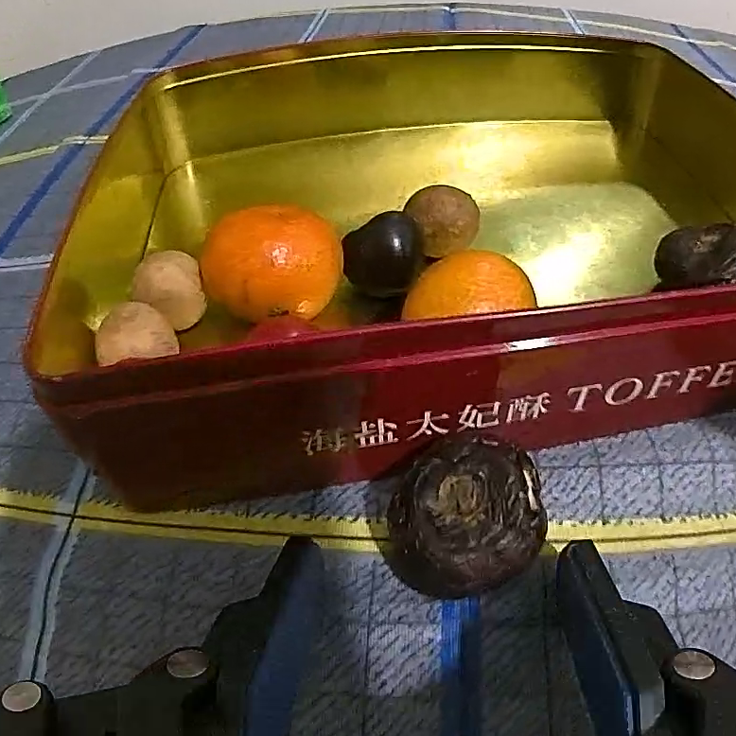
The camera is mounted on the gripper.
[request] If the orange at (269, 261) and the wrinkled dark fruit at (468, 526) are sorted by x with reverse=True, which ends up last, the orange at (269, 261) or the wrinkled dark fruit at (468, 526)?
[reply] the orange
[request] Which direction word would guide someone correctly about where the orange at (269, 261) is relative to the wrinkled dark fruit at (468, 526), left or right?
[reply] left
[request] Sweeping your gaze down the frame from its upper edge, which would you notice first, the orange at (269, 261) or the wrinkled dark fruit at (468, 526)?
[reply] the orange
